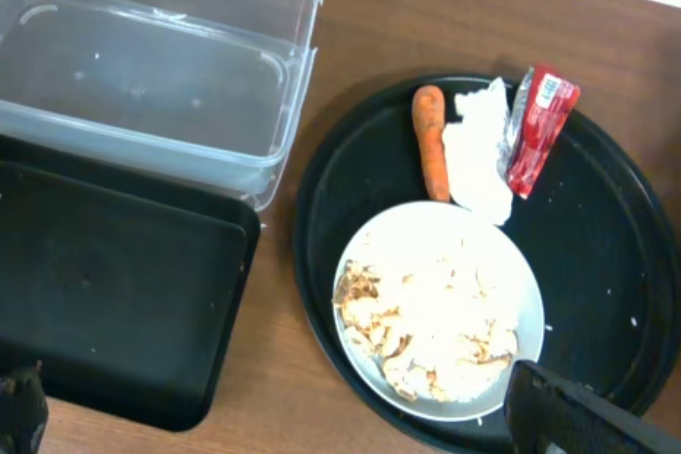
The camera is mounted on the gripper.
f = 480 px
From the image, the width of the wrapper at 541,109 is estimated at 4.8 cm.
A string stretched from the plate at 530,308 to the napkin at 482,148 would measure 15.7 cm.
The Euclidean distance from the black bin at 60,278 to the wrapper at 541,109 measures 48.4 cm.
